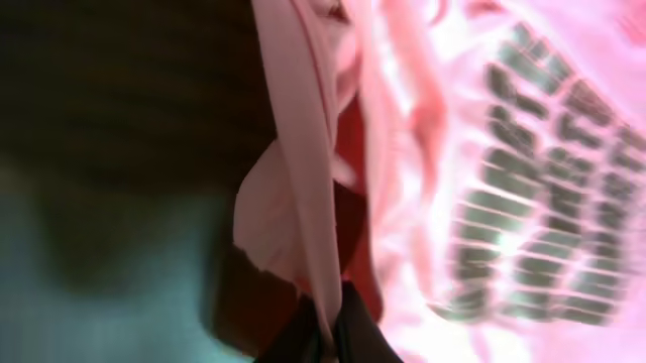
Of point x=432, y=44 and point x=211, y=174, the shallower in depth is point x=211, y=174.
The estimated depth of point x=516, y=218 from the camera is 8 inches.
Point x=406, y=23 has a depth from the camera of 6 inches.
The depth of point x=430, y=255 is 7 inches.
